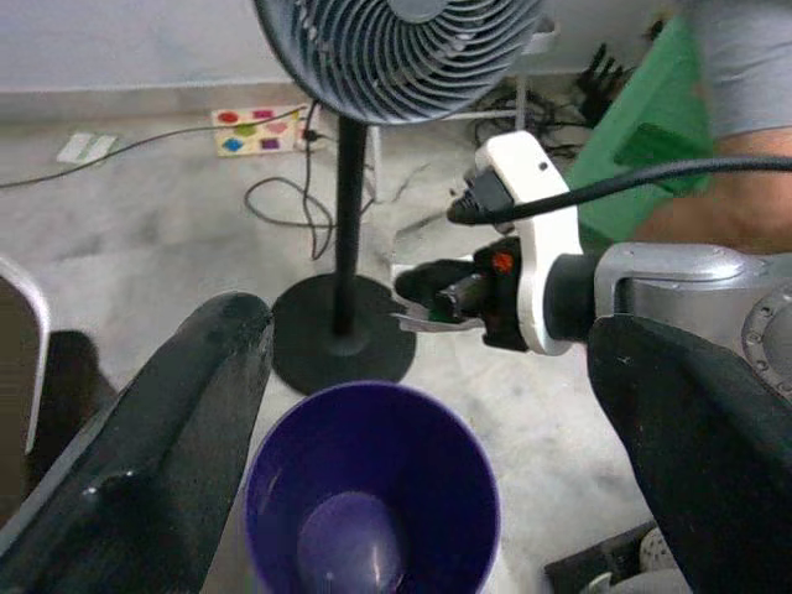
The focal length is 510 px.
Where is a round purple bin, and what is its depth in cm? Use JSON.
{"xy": [373, 494], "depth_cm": 77.9}
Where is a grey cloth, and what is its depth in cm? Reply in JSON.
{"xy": [744, 36], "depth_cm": 70.6}
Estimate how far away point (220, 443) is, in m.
0.074
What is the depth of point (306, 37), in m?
0.409
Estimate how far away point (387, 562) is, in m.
0.740
